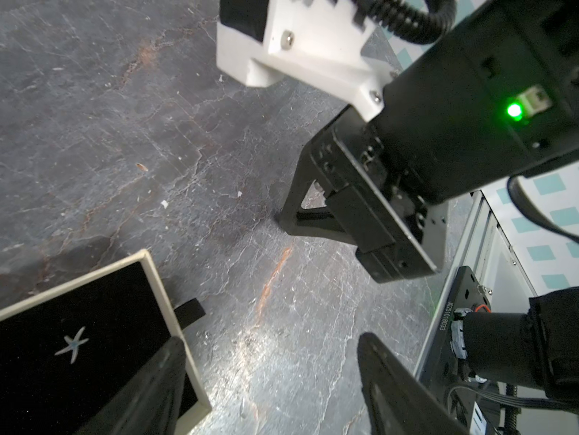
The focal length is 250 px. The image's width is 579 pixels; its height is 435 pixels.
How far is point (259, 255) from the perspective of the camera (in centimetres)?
17.7

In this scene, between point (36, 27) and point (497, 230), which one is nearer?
point (36, 27)

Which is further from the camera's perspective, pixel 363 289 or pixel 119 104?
pixel 363 289

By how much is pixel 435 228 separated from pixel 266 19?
116 millimetres

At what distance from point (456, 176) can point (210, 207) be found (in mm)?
135

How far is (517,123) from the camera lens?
87mm

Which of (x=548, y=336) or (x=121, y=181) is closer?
(x=121, y=181)

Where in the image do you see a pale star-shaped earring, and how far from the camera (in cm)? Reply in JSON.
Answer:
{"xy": [72, 344], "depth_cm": 9.1}

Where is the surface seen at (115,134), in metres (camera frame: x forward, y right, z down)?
(0.139, -0.105, -0.047)

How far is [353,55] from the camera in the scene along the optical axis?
0.377 feet

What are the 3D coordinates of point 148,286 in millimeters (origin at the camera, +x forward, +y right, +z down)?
(113, -68, 31)

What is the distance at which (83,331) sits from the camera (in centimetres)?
9.5

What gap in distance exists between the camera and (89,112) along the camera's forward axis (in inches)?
5.24

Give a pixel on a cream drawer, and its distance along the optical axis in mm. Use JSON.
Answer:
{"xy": [159, 287], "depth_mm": 115}

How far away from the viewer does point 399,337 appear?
248 mm

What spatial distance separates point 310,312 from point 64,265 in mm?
156

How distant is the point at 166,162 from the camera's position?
0.153 m

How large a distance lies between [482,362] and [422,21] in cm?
30.0

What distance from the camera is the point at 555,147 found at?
84 mm
